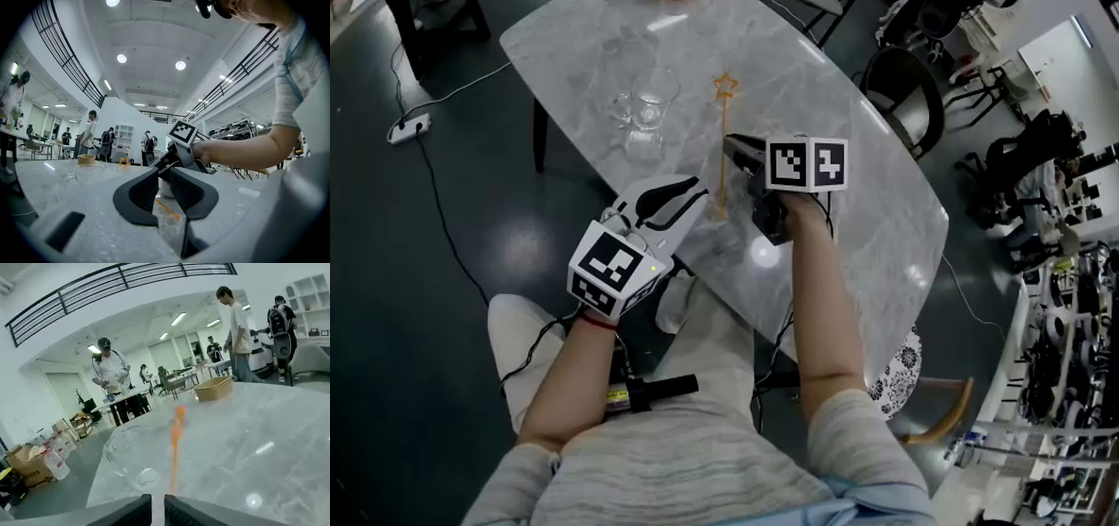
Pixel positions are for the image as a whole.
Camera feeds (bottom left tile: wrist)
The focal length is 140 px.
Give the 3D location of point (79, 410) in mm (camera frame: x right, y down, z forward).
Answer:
(-3415, 515, 5159)

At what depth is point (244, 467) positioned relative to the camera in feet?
0.65

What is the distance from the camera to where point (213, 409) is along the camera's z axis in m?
0.47

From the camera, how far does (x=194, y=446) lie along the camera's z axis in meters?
0.31

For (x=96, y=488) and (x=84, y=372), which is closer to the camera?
(x=96, y=488)

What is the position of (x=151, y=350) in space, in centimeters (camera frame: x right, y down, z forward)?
(-51.7, -171.6, 558.7)

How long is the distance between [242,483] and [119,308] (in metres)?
3.61

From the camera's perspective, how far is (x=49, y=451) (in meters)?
1.66

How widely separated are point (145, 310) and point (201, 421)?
3.76 meters

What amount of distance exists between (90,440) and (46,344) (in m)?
2.58

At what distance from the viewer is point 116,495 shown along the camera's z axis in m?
0.22

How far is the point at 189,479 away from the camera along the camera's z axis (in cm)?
21.5

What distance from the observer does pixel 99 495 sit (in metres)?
0.23

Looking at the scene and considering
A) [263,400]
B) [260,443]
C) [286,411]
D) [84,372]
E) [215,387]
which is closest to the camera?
[260,443]

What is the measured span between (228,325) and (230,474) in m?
4.18

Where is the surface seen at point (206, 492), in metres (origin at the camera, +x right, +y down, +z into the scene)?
(0.065, 0.144, 0.178)

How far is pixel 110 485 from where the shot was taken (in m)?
0.25

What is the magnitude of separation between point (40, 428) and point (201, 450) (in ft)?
12.69

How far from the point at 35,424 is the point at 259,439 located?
394.9cm

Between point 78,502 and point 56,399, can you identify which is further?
point 56,399

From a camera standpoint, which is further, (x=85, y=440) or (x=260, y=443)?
(x=85, y=440)

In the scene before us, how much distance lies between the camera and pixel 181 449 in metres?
0.31

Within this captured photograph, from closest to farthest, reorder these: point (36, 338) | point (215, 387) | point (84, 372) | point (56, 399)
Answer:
point (215, 387) → point (36, 338) → point (56, 399) → point (84, 372)
